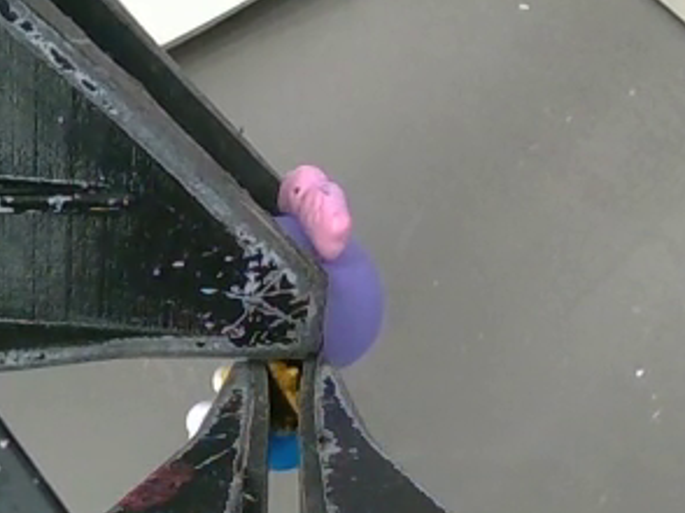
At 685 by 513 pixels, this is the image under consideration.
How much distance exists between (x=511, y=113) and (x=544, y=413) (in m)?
0.13

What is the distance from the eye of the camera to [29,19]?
4.42 inches

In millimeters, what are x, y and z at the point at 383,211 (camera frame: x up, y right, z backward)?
(19, 17, -379)

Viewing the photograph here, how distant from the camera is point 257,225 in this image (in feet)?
0.44

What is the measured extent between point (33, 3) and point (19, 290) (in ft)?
0.13

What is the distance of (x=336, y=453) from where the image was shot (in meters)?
0.10

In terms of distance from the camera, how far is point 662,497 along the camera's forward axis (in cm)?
31.5

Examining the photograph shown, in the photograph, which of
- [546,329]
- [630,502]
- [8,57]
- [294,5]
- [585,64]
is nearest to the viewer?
[8,57]

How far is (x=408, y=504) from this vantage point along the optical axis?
0.293 ft

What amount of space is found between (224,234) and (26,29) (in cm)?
3.9

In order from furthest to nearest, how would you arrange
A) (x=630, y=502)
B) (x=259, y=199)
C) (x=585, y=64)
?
1. (x=585, y=64)
2. (x=630, y=502)
3. (x=259, y=199)

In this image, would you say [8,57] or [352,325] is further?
[352,325]

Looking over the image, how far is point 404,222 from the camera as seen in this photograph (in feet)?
1.23

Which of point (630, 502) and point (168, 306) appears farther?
point (630, 502)

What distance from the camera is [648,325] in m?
0.34

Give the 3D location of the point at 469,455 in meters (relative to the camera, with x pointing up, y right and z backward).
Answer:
(-0.072, 0.046, -0.334)

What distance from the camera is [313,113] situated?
40.4 centimetres

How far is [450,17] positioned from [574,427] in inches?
7.42

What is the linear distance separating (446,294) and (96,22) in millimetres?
245

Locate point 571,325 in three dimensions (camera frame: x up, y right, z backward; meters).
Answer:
(-0.026, 0.086, -0.344)

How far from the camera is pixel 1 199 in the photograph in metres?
0.12

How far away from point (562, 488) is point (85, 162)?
0.811 ft
